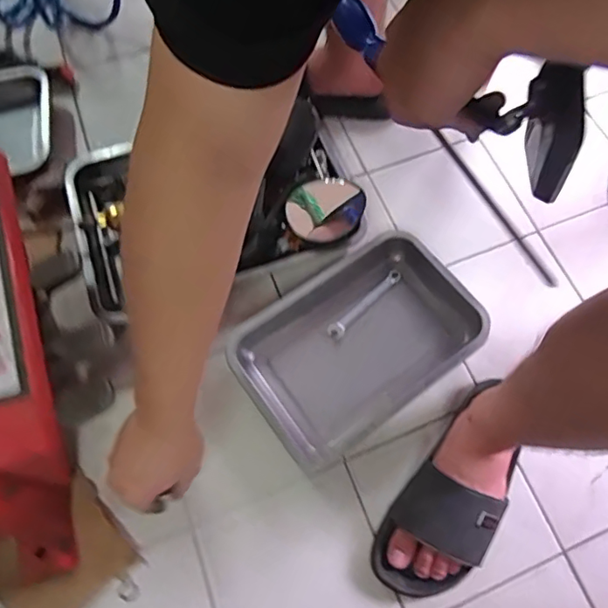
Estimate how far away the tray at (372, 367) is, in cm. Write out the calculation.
Edges: (260, 413), (455, 277)
Real size ≈ 31.5 cm
Apparent size = sqrt((455 - 260)^2 + (413 - 277)^2) = 238 px
Focal length ≈ 530 px
Depth = focal length * real size / apparent size = 530 * 31.5 / 238 = 70.1 cm
